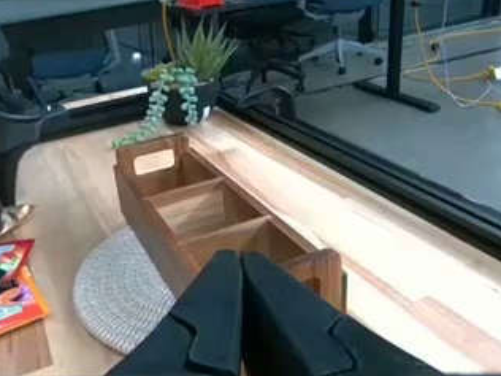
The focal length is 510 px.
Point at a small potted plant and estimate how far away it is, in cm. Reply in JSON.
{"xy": [181, 80], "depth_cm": 69.3}
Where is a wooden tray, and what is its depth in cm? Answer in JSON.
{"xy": [195, 218], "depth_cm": 41.7}
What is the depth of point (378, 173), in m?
0.50
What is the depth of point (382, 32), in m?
4.22
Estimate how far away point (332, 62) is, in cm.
422.1
